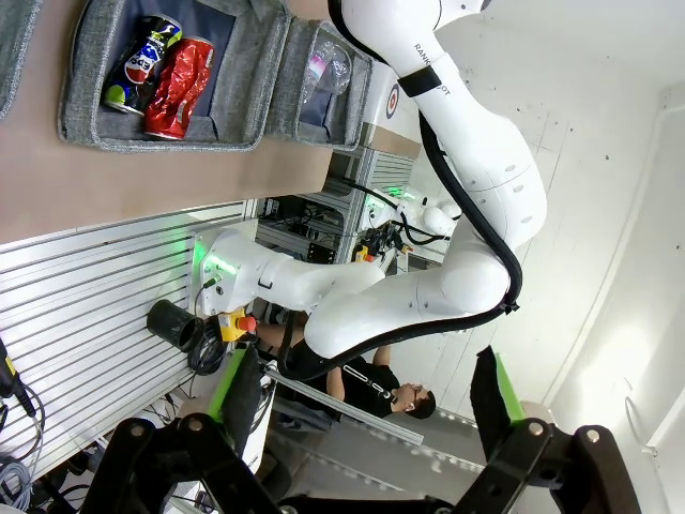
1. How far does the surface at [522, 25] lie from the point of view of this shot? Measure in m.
It's roughly 2.619 meters from the lens.
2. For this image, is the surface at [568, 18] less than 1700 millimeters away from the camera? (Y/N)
N.
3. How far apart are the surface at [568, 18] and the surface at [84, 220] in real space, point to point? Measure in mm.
Approximately 3535 millimeters.
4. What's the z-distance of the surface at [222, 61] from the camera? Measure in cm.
Roughly 48.4 centimeters.
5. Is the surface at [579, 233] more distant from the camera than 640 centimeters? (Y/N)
N.
